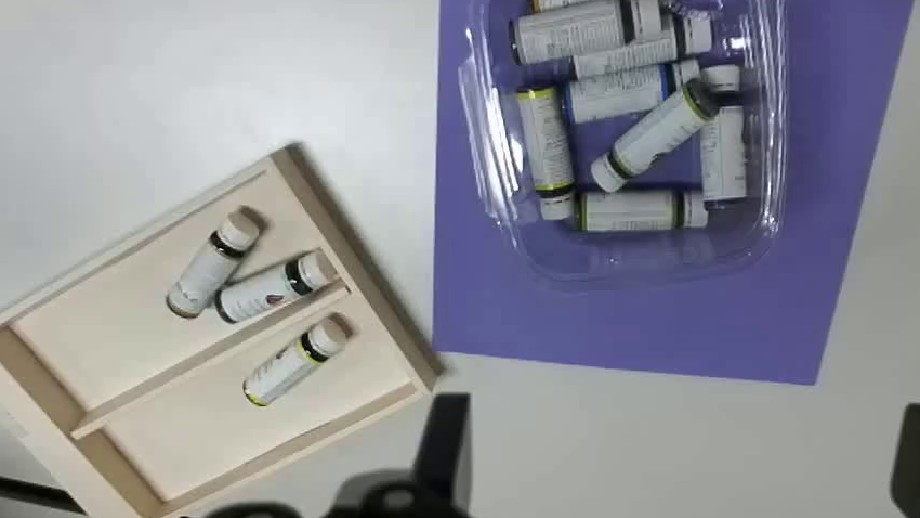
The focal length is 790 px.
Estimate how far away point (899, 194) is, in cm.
48.1
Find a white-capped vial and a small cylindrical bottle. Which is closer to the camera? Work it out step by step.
White-capped vial: pixel (273, 378), depth ≈ 53.5 cm
Small cylindrical bottle: pixel (605, 23), depth ≈ 42.0 cm
Depths: 42.0 < 53.5
Answer: small cylindrical bottle
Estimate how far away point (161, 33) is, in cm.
46.9
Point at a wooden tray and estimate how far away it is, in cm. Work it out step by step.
Position in the image: (109, 378)
Endpoints: (122, 242), (258, 476)
Span in pixels = √((258 - 122)² + (476 - 242)²) = 271 px
True span ≈ 18.6 cm
Distance = focal length · true span / span in pixels = 790 · 18.6 / 271 = 54.2 cm
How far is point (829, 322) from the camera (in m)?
0.52
